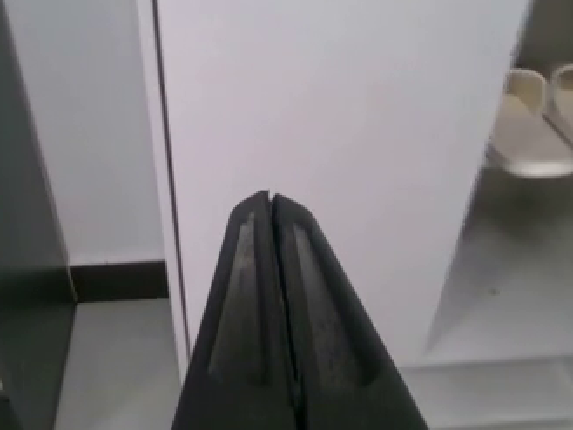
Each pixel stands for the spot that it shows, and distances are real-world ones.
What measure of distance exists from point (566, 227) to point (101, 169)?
56.0cm

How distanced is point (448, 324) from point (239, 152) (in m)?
0.351

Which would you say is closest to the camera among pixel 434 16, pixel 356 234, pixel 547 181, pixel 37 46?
pixel 434 16

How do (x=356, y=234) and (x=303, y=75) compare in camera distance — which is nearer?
(x=303, y=75)

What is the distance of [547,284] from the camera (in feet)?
2.254

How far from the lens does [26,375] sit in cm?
56.8

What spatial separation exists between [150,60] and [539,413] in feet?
1.965

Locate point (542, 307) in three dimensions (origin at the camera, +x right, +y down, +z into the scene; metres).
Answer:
(0.276, 0.101, 0.662)

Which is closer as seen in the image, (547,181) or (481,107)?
(481,107)

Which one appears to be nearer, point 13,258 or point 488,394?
point 13,258

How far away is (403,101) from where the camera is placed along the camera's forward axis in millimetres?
398

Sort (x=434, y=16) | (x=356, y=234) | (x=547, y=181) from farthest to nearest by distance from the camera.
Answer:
(x=547, y=181) → (x=356, y=234) → (x=434, y=16)

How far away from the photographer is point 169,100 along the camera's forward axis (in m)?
0.364

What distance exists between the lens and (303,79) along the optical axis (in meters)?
0.374

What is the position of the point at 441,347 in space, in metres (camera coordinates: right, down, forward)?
(0.156, 0.137, 0.612)

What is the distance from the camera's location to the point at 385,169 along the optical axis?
0.430 meters

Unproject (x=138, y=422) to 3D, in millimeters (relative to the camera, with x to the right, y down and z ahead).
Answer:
(-179, 248, 669)

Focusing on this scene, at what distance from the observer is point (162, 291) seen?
0.803 meters

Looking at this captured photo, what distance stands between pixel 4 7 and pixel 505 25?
18.10 inches

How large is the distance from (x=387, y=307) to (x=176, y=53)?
297mm

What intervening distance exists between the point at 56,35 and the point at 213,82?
0.307 m

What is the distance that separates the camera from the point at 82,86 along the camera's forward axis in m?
0.617

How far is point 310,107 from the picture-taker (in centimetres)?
38.8
